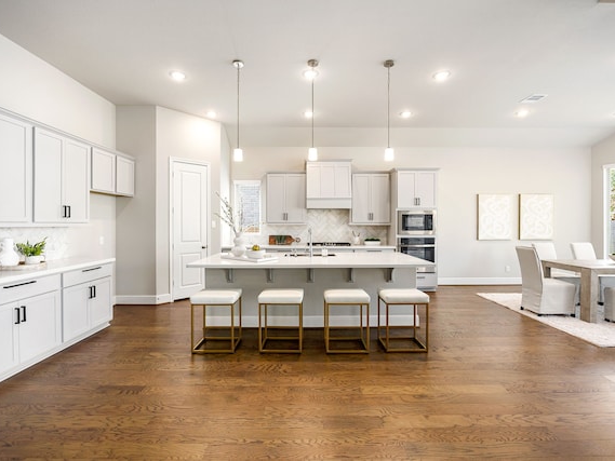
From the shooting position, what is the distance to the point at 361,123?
19.6 ft

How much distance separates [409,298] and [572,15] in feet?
9.72

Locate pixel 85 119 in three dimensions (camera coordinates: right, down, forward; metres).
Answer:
(-3.09, -1.55, 4.41)

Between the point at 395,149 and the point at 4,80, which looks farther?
the point at 395,149

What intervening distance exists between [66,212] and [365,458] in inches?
151

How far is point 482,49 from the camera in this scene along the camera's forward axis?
11.2 feet

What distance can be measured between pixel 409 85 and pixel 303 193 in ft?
9.24

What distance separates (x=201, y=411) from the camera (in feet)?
7.11

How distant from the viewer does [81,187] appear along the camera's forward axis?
3.84 meters

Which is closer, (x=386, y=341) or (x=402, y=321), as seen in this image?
(x=386, y=341)

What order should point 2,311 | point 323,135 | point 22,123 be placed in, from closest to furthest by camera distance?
1. point 2,311
2. point 22,123
3. point 323,135

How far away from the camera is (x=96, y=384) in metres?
2.53

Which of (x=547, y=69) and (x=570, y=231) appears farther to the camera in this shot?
(x=570, y=231)

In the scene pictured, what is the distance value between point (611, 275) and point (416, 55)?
4.08 m

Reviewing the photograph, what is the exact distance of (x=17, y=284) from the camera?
8.77 feet

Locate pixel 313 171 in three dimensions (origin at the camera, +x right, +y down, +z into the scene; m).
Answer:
(0.13, -1.16, 6.23)

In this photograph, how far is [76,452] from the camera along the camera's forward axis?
5.83 ft

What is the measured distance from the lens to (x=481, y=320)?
4.23 m

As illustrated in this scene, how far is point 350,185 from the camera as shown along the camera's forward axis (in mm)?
6250

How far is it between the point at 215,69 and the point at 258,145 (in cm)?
270

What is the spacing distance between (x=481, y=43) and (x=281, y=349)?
3776 mm

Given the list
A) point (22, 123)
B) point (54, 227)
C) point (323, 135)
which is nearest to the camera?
point (22, 123)

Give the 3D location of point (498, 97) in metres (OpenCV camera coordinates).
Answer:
(2.87, -2.00, 4.79)
